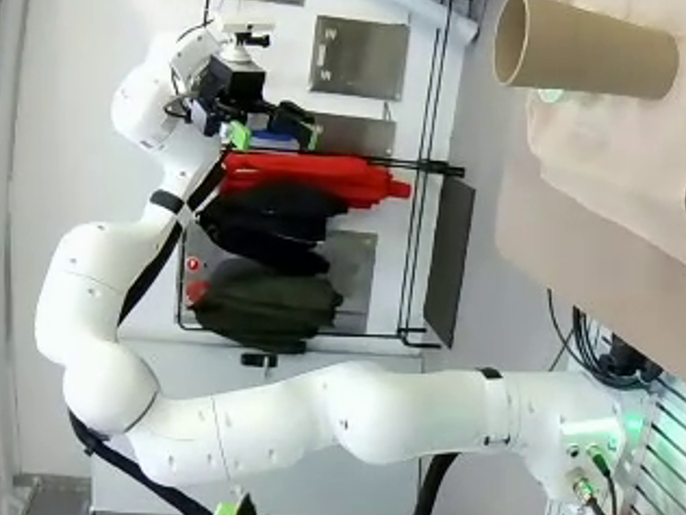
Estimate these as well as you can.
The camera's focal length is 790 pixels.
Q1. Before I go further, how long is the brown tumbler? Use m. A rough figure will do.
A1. 0.17m

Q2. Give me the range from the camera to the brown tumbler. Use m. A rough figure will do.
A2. 0.64m

